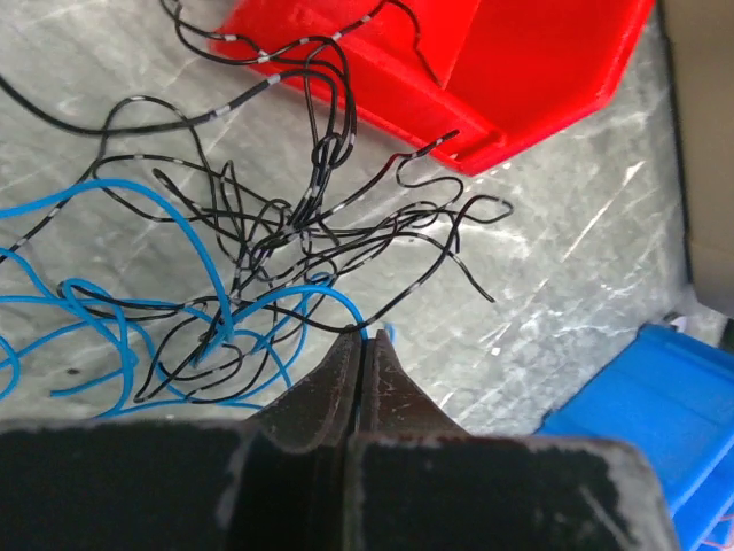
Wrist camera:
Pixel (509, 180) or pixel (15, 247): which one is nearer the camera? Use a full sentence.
Comparing pixel (509, 180) with pixel (15, 247), the nearer to the camera is pixel (15, 247).
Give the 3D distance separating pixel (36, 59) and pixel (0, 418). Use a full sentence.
Pixel (36, 59) and pixel (0, 418) sit about 12.0 cm from each other.
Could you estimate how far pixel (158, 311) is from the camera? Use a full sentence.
The camera is separated from pixel (158, 311) by 19.3 cm.
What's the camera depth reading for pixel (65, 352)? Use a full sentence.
From the lens, pixel (65, 352) is about 18.0 cm away.
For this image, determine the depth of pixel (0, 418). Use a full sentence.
Pixel (0, 418) lies at roughly 17.6 cm from the camera.
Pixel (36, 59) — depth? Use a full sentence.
From where the picture was taken, pixel (36, 59) is about 14.5 cm away.
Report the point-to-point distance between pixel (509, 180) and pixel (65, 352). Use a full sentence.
The Euclidean distance from pixel (509, 180) to pixel (65, 352) measures 22.7 cm.
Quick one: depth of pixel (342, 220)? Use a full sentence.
The distance between the lens and pixel (342, 220) is 22.4 cm.
